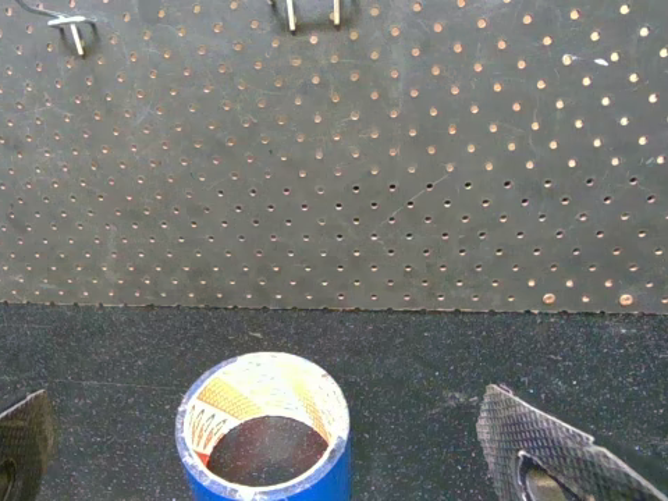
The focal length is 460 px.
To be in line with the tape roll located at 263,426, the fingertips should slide five millimetres left.
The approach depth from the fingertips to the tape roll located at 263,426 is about one hundred twenty-five millimetres.
